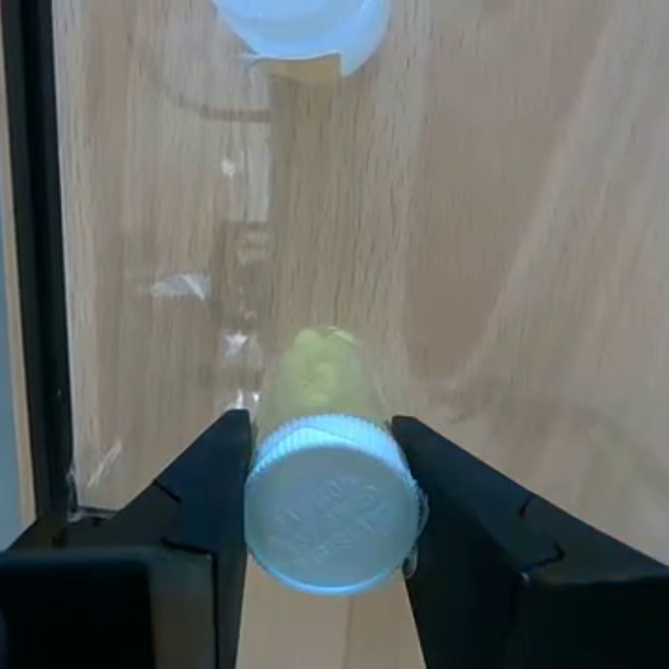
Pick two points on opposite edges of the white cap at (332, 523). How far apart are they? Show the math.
Actual size ≈ 2.6 cm
Edges: (332, 415), (332, 593)
Apparent size = 593 - 415 = 178 px
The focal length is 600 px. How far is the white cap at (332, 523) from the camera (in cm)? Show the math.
Depth = focal length · actual size / apparent size = 600 · 2.6 / 178 = 8.8 cm
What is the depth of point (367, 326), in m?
0.158
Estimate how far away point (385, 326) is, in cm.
15.7
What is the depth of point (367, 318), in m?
0.157
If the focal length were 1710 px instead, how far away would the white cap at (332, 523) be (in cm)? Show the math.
Depth = focal length · actual size / apparent size = 1710 · 2.6 / 178 = 25.0 cm
